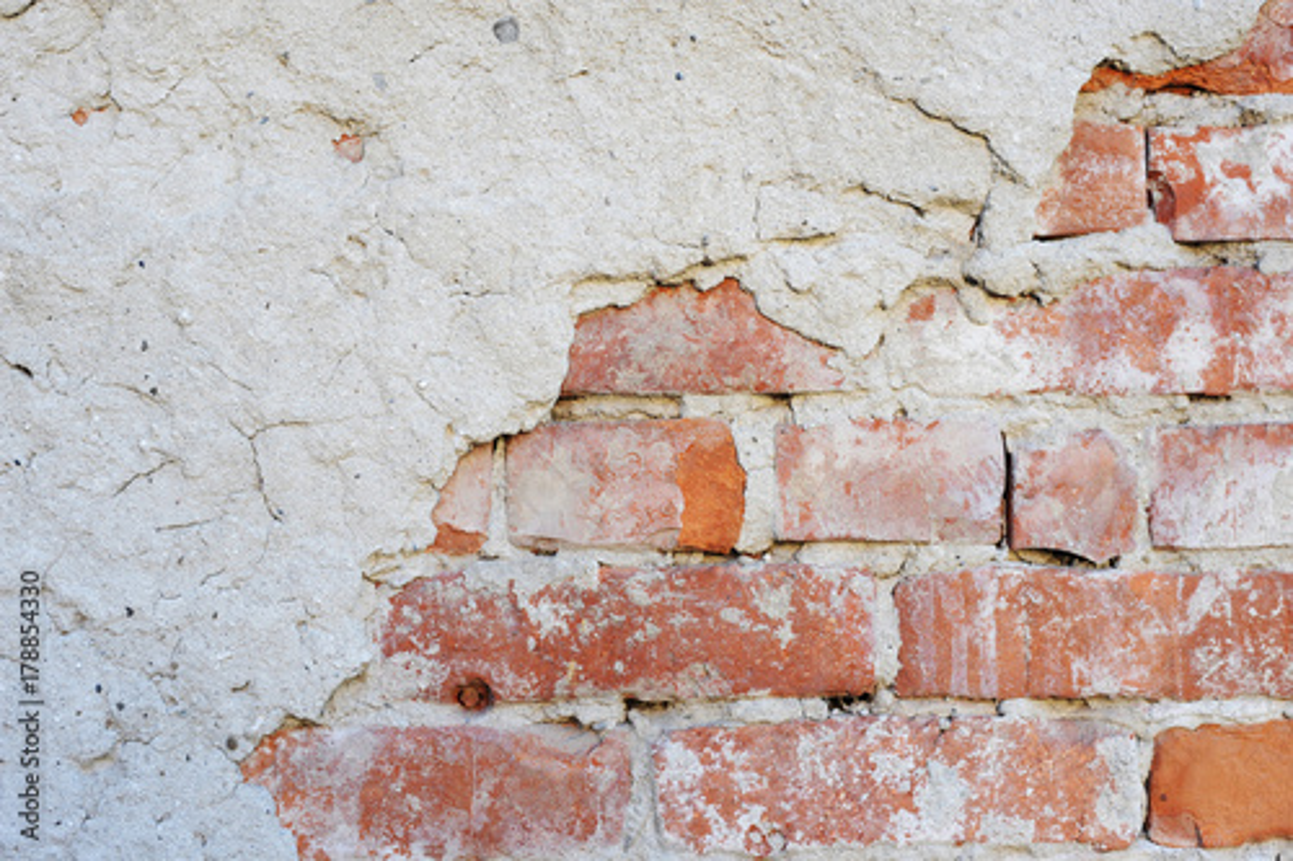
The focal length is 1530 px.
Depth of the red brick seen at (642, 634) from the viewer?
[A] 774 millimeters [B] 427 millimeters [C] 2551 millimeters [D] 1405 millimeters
A
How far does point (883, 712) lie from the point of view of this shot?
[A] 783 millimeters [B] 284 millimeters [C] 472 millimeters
A
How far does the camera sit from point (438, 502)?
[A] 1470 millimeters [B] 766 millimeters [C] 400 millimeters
B
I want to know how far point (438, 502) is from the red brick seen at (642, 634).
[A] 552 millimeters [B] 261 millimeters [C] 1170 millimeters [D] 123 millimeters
D
